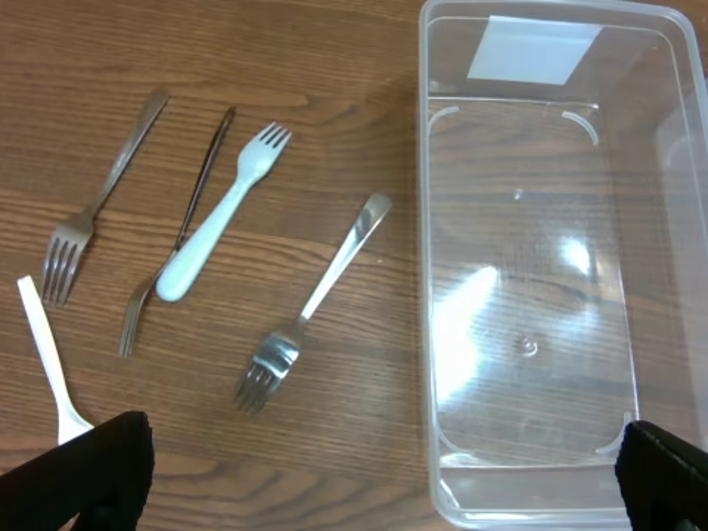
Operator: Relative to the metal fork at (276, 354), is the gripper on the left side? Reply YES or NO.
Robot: NO
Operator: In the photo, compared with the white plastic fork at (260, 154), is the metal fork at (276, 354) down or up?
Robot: down
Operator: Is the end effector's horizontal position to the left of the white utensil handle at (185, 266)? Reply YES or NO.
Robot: NO
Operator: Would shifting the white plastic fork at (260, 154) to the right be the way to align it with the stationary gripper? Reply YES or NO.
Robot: YES
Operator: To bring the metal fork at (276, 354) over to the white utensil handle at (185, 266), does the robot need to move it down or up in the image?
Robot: up
